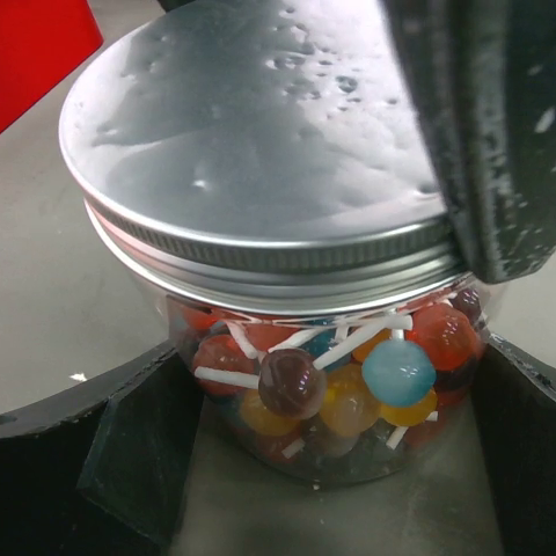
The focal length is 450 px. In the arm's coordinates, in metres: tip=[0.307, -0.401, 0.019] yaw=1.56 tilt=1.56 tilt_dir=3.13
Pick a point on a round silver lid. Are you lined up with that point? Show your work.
Round silver lid: at (241, 144)
Where the gripper would land, going straight down: (336, 336)
Offset right in the image ~ -0.006 m
Offset up in the image ~ -0.027 m, after correcting for the viewing angle (in raw pixels, the point is above the landing spot)
Image right, in the arm's axes = (cos(yaw), sin(yaw)) = (cos(1.56), sin(1.56)) = (0.011, 1.000)
Image up, in the arm's axes = (-sin(yaw), cos(yaw)) = (-1.000, 0.011)
Move = offset right * image right + offset up * image up = -0.006 * (0.011, 1.000) + (-0.027) * (-1.000, 0.011) = (0.027, -0.006) m
New position = tip + move = (0.307, -0.401) + (0.027, -0.006) = (0.334, -0.407) m
Distance to move = sqrt(0.027**2 + (-0.006)**2) = 0.028 m
Lined up (within 0.02 m)? 0.028 >= 0.02, so no
